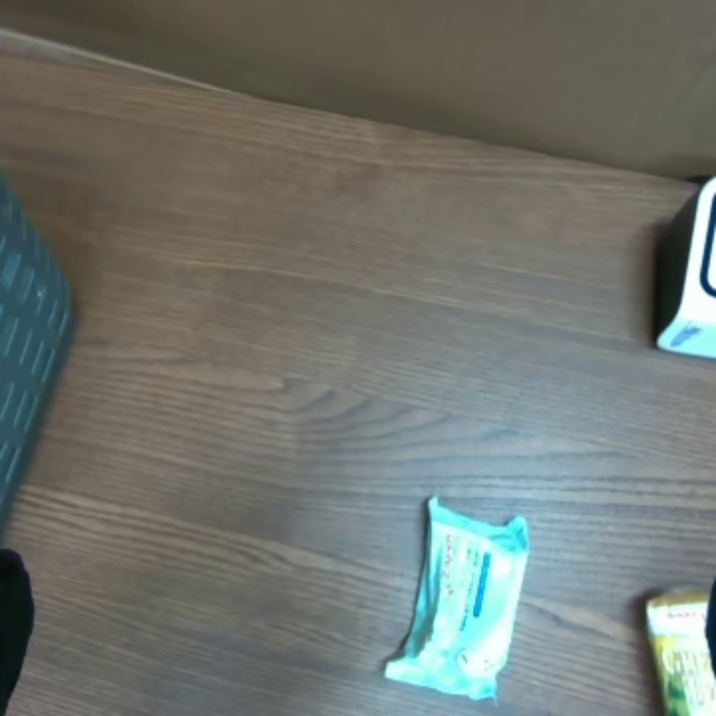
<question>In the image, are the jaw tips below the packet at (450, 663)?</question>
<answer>no</answer>
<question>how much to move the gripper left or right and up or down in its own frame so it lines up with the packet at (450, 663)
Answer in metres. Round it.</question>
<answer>right by 0.06, down by 0.30</answer>
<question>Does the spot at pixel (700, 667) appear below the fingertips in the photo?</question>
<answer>yes</answer>
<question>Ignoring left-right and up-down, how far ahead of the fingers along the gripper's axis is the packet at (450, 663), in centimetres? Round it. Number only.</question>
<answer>23</answer>
